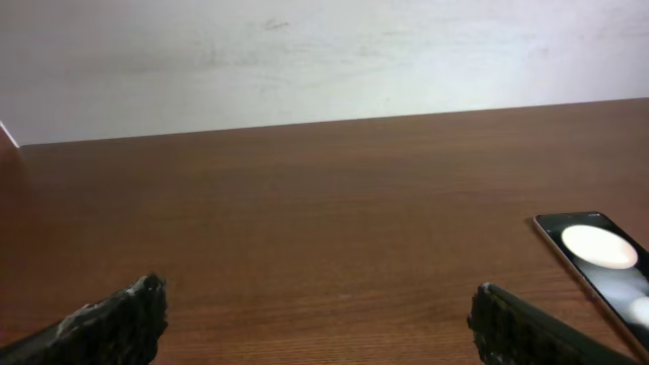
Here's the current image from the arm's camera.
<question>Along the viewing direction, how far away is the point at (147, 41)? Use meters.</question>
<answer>0.53 m</answer>
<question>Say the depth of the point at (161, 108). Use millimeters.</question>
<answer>589 mm</answer>
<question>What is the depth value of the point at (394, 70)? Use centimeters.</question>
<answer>57 cm</answer>
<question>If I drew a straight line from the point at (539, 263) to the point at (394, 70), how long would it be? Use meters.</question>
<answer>0.39 m</answer>
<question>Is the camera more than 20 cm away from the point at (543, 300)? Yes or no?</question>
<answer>Yes</answer>
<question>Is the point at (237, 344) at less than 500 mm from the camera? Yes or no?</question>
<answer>Yes</answer>
